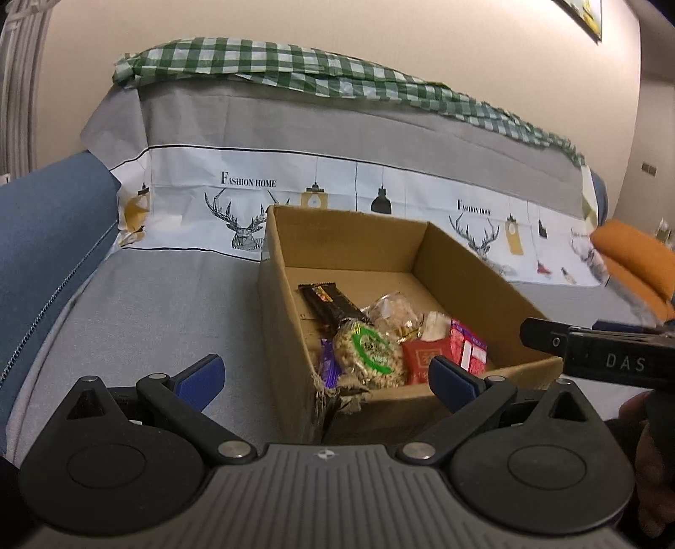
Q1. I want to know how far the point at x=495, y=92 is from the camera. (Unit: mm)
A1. About 804 mm

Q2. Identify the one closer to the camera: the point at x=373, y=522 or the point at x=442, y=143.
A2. The point at x=373, y=522

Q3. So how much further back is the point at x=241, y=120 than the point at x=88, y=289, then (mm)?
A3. About 234 mm

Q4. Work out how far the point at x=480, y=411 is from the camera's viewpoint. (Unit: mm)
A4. About 74 mm

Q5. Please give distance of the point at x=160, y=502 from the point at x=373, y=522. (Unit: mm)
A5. About 39 mm

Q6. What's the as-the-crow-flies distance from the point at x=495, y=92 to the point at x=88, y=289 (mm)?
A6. About 1206 mm

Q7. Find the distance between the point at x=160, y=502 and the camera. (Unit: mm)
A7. About 42 mm

